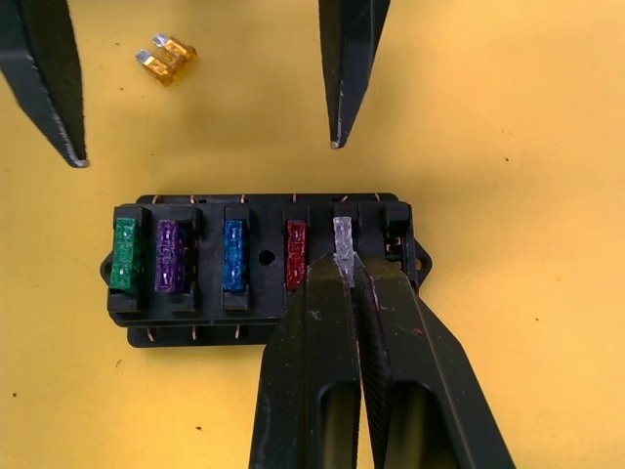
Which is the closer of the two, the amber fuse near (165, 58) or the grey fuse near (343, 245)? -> the grey fuse
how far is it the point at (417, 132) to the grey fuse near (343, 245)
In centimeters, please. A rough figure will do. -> 7cm
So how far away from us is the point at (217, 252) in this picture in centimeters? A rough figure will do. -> 12cm
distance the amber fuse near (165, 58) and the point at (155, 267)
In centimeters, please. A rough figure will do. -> 9cm
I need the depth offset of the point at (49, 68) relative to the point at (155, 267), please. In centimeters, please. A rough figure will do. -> -3cm
